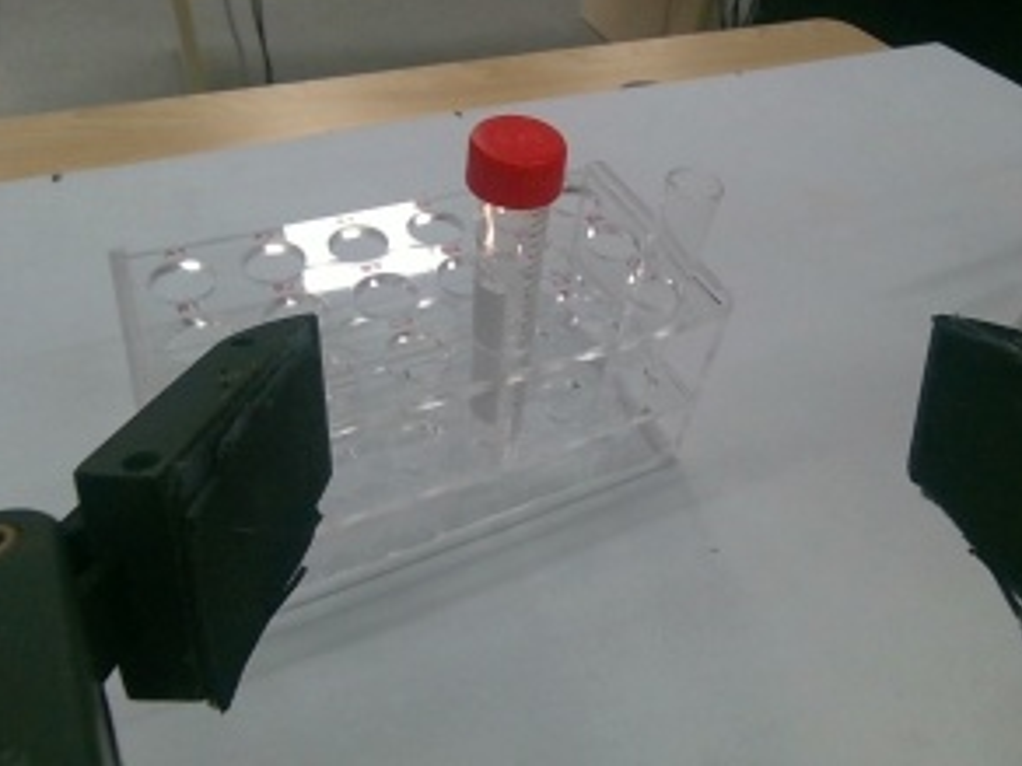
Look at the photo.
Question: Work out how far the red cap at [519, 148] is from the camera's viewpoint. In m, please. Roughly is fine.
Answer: Close to 0.16 m.

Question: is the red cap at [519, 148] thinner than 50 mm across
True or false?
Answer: True.

